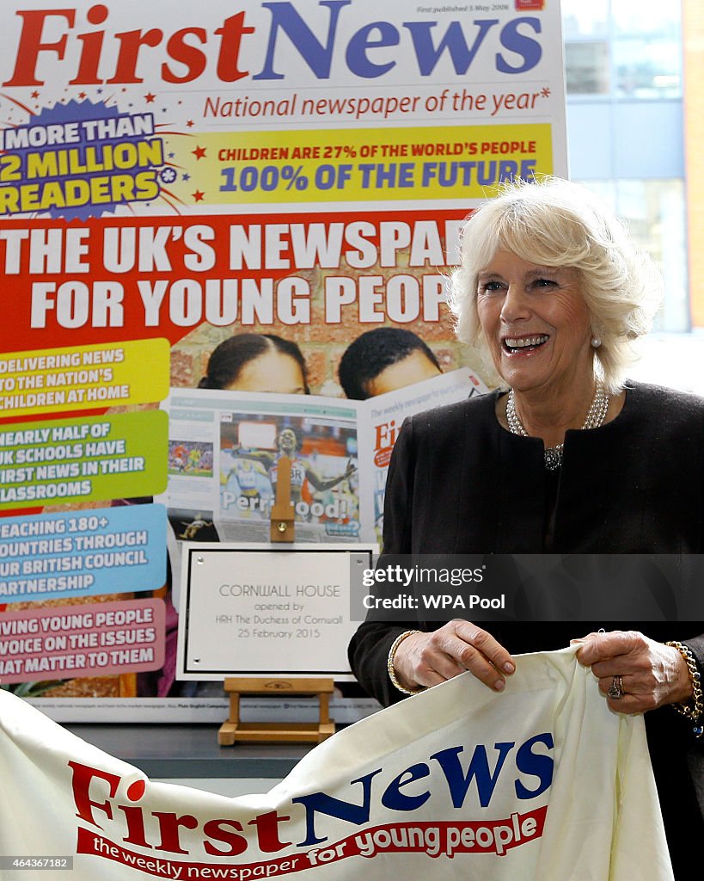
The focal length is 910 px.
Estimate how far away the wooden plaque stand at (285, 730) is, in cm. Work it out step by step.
Opposite edges: (218, 730), (335, 729)
Physical span ≈ 28.9 cm
Apparent span = √((335 - 218)² + (730 - 729)²) = 117 px
Depth = focal length × physical span / apparent span = 910 × 28.9 / 117 = 224.8 cm
